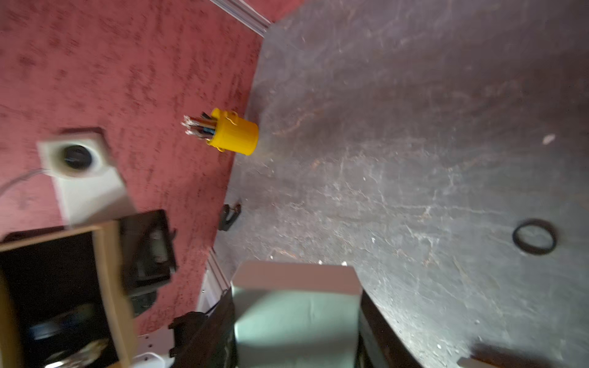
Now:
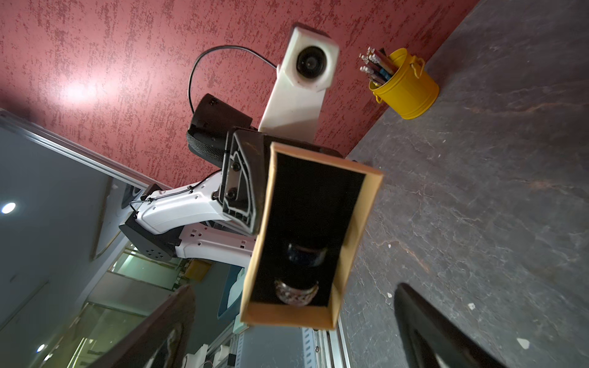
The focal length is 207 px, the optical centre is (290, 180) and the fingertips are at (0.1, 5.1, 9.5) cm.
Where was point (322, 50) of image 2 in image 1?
[79, 145]
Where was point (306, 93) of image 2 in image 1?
[94, 180]
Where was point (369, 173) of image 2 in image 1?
[93, 228]
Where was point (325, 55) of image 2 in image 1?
[86, 147]
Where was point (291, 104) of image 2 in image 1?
[87, 194]
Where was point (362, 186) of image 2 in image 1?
[93, 241]
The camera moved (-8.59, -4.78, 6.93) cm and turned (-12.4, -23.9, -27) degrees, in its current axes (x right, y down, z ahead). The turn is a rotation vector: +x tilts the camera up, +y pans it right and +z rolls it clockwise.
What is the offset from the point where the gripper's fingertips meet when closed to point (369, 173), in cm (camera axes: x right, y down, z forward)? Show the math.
Match in image 1: (93, 228)
Lens distortion: small
Corrected for the turn = (93, 228) rotated by (12.4, 23.9, 27) degrees = (221, 122)
Parallax in x = 221 - 369 = -148 px
Pixels from centre = 221 - 290 = -69 px
Depth = (focal length * move right - pixels from centre * move ahead) / parallax = (207 * (-8.59) - (-69) * 6.93) / (-148) = (-1778.13 - (-478.17)) / (-148) = -1299.96 / (-148) = 8.8 cm
Right of the camera = (x - centre x) * depth / focal length = (369 - 290) * 8.8 / 207 = 3.4 cm
Down from the camera = (y - centre y) * depth / focal length = (173 - 180) * 8.8 / 207 = -0.3 cm
Offset = (right, down, depth) - fingertips = (3.4, -0.3, 8.8) - (0.1, 5.1, 9.5) = (3.3, -5.4, -0.7) cm
Between the fingers? no
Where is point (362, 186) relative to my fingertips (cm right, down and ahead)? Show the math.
Match in image 1: (93, 241)
Lens distortion: small
Corrected for the turn = (93, 241) rotated by (12.4, 23.9, 27) degrees = (218, 131)
Parallax in x = 218 - 362 = -144 px
Pixels from centre = 218 - 290 = -72 px
Depth = (focal length * move right - pixels from centre * move ahead) / parallax = (207 * (-8.59) - (-72) * 6.93) / (-144) = (-1778.13 - (-498.96)) / (-144) = -1279.17 / (-144) = 8.9 cm
Right of the camera = (x - centre x) * depth / focal length = (362 - 290) * 8.9 / 207 = 3.1 cm
Down from the camera = (y - centre y) * depth / focal length = (186 - 180) * 8.9 / 207 = 0.3 cm
Offset = (right, down, depth) - fingertips = (3.1, 0.3, 8.9) - (0.1, 5.1, 9.5) = (3.0, -4.8, -0.6) cm
Between the fingers? no
